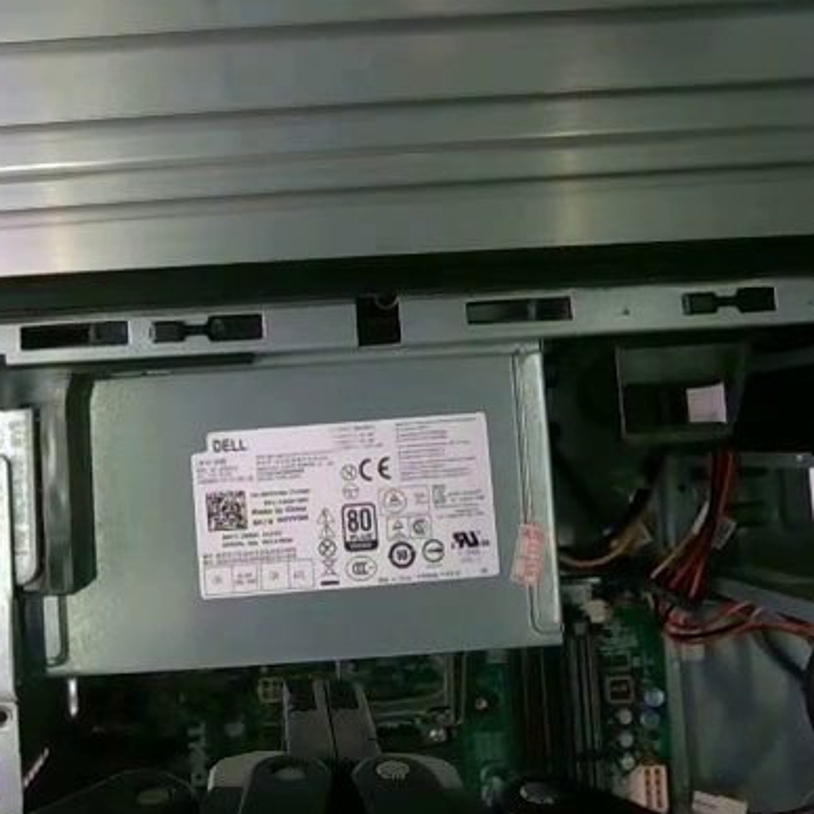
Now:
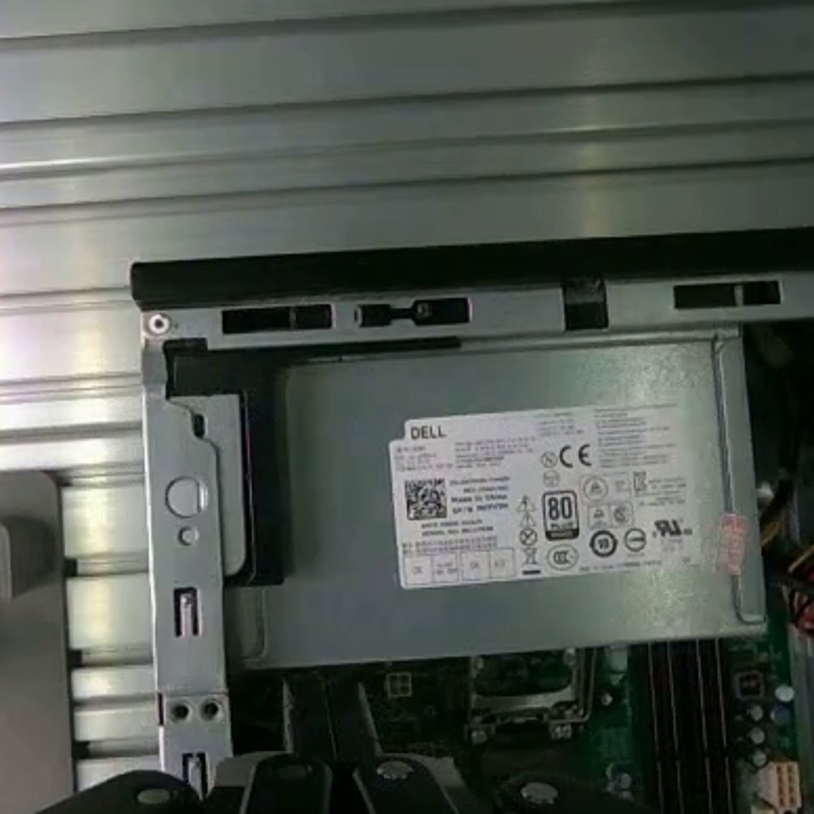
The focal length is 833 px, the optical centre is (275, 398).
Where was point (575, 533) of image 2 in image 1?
[374, 545]
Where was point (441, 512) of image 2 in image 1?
[242, 524]
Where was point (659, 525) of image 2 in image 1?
[457, 537]
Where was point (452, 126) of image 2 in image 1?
[338, 137]
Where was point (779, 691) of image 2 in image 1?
[647, 695]
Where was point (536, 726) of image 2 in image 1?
[408, 731]
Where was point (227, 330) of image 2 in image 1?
[26, 346]
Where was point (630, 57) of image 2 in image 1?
[516, 69]
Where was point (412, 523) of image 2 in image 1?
[213, 534]
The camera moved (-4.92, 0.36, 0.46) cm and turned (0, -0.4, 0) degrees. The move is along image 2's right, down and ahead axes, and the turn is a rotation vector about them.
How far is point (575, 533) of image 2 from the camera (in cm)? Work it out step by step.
In image 1: (374, 545)
Lens distortion: small
Without the rotation = (374, 545) rotated by (0, 0.4, 0) degrees = (380, 545)
Shift in x = 380 - 575 = -195 px
Pixels from centre = 380 - 275 = 105 px
Depth = (focal length * move right - pixels from centre * move ahead) / shift = (833 * (-4.92) - 105 * 0.46) / (-195) = (-4098.36 - 48.3) / (-195) = -4146.66 / (-195) = 21.3 cm
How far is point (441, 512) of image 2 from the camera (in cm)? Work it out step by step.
In image 1: (242, 524)
Lens distortion: small
Without the rotation = (242, 524) rotated by (0, 0.4, 0) degrees = (248, 524)
Shift in x = 248 - 441 = -193 px
Pixels from centre = 248 - 275 = -27 px
Depth = (focal length * move right - pixels from centre * move ahead) / shift = (833 * (-4.92) - (-27) * 0.46) / (-193) = (-4098.36 - (-12.42)) / (-193) = -4085.94 / (-193) = 21.2 cm
